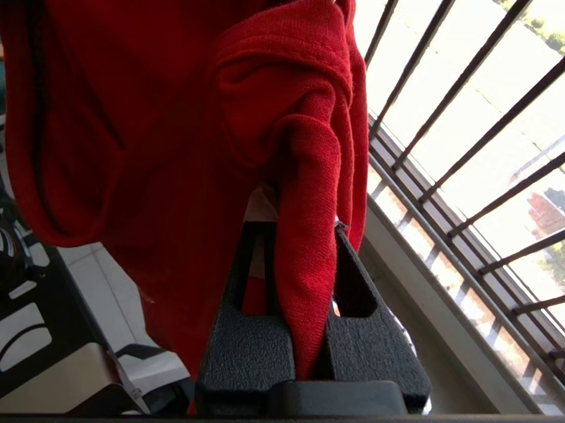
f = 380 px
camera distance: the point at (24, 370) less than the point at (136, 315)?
yes
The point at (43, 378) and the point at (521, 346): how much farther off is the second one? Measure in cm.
about 60.5 cm
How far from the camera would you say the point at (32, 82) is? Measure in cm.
about 15.6 cm
